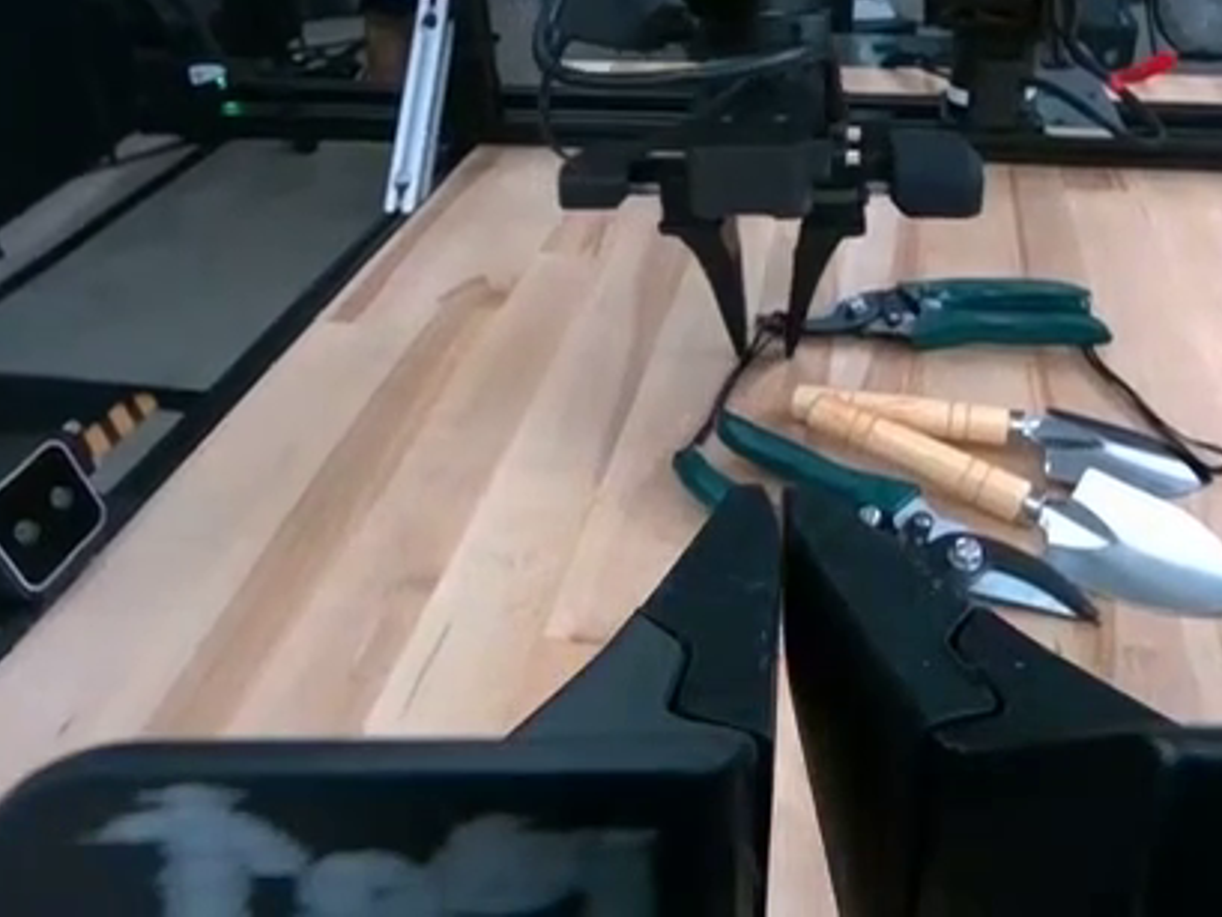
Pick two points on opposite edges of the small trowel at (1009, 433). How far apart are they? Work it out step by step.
Physical size: about 16.0 cm
Edges: (814, 385), (1202, 482)
Apparent size = sqrt((1202 - 814)^2 + (482 - 385)^2) = 400 px
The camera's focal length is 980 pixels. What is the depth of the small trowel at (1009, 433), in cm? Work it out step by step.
Distance = focal length * physical size / apparent size = 980 * 16.0 / 400 = 39.2 cm
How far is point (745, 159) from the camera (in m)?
0.359
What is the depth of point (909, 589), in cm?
8.1
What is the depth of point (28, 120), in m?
2.574
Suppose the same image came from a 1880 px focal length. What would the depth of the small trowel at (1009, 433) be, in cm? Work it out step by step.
Distance = focal length * physical size / apparent size = 1880 * 16.0 / 400 = 75.2 cm
